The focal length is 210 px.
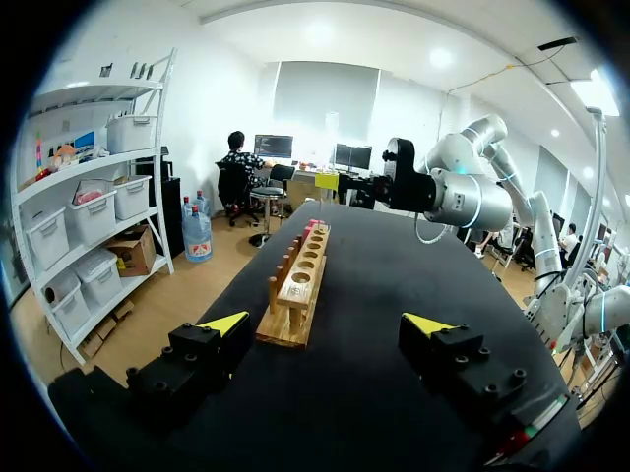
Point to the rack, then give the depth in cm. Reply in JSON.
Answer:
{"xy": [301, 284], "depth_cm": 23.8}

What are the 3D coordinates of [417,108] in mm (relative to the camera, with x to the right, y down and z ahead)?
(1337, -1892, 2318)

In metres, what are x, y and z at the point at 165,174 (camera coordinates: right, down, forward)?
(-1.416, -0.588, 1.382)

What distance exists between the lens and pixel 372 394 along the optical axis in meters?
0.187

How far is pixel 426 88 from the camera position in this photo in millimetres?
2153

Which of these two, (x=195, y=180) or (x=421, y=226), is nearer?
(x=421, y=226)

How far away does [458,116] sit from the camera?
2.206m

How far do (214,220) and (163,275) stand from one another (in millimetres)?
1296

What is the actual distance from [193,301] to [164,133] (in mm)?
1563

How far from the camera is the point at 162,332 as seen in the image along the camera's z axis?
2.868ft

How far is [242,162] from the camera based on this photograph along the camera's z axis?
2.085m

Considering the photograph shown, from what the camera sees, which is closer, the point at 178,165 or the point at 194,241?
the point at 194,241

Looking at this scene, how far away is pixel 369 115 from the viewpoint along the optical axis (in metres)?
2.483

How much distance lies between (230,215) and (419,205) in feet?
8.673

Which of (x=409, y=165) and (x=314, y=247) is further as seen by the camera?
(x=314, y=247)

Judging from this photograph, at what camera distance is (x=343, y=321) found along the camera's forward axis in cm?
30.4

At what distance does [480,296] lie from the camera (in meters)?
0.394

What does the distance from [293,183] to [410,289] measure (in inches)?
61.24
